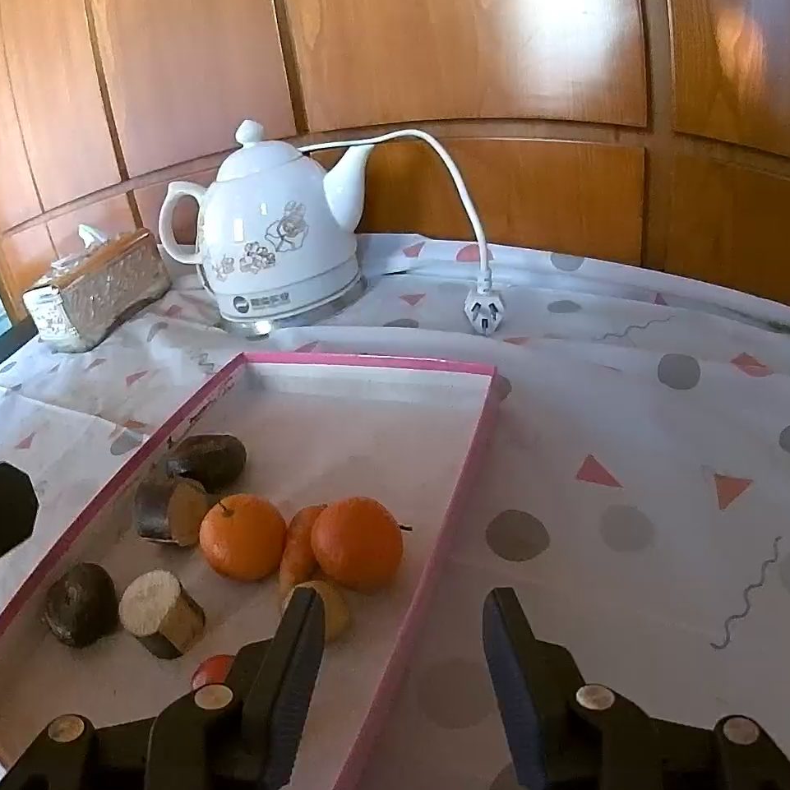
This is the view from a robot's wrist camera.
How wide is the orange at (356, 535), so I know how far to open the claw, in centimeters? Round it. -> 4 cm
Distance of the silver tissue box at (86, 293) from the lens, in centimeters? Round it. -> 50 cm
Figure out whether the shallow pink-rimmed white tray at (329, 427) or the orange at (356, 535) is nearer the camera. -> the orange
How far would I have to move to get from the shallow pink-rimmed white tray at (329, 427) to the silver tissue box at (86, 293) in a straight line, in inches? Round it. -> 16 in
